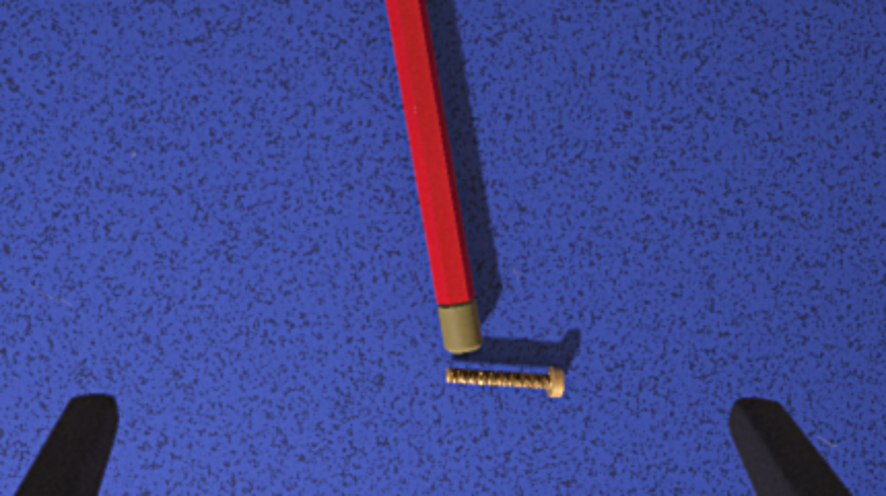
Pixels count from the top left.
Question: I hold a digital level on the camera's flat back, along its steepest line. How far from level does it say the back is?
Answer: 11°.

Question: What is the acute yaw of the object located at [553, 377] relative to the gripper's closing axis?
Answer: 4°.

